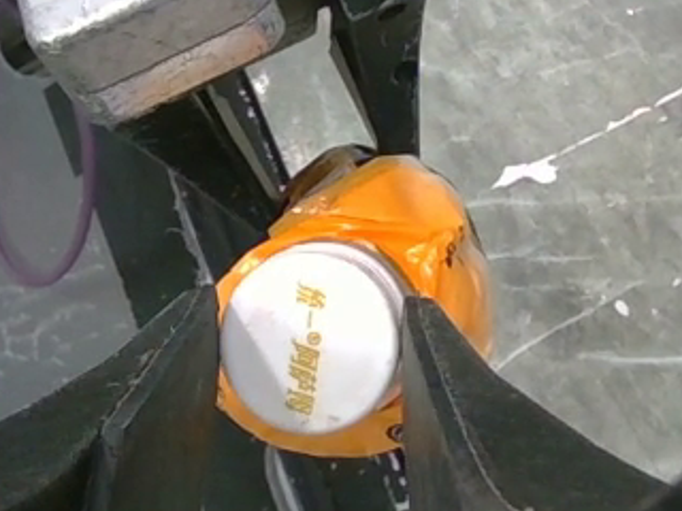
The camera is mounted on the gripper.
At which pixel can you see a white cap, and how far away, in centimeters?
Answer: (310, 343), 14.9 centimetres
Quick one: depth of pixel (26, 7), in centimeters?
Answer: Looks like 15.9 centimetres.
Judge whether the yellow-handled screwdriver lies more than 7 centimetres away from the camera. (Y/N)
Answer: I can't find the yellow-handled screwdriver in this picture.
